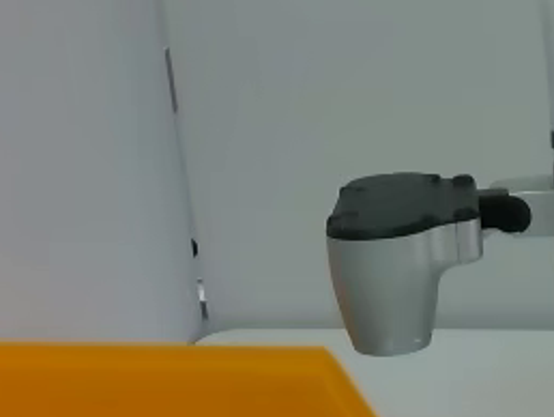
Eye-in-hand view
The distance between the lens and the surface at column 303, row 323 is 93.8 cm.
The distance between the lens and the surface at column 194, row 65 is 88.8 cm.
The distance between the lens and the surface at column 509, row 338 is 85.5 cm.
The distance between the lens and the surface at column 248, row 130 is 89.6 cm.
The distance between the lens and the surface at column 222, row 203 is 92.3 cm.
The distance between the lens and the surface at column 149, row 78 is 86.6 cm.
